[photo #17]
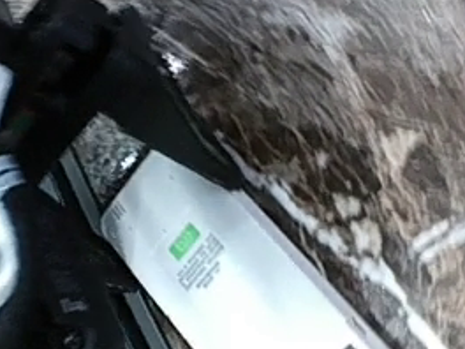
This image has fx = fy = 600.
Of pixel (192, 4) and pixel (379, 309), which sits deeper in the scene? Pixel (192, 4)
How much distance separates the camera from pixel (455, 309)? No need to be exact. 8 inches
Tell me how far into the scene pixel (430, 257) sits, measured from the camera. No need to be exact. 8 inches
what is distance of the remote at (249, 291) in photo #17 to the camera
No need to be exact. 9 inches
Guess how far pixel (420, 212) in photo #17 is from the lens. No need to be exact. 8 inches
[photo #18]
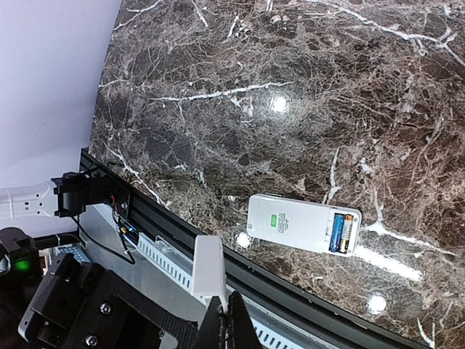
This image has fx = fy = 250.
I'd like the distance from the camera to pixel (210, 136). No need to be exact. 14 inches
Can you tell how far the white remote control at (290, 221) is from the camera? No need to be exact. 11 inches
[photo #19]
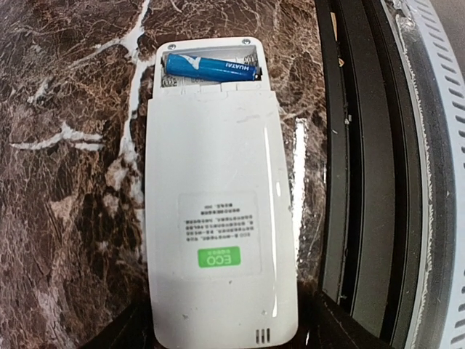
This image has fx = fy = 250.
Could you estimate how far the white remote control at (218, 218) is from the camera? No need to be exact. 3 inches
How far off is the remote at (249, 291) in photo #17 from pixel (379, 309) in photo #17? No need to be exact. 2 inches
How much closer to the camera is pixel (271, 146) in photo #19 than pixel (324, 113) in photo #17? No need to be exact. 5 inches
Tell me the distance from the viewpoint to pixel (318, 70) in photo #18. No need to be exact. 10 inches
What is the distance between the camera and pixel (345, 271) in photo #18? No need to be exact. 10 inches
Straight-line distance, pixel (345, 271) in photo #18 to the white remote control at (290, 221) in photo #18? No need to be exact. 4 inches
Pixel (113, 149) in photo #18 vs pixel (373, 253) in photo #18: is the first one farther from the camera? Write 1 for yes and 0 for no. 1
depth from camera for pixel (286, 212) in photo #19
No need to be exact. 3 inches
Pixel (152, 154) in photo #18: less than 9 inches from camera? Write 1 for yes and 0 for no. 0
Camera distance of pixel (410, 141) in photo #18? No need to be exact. 8 inches
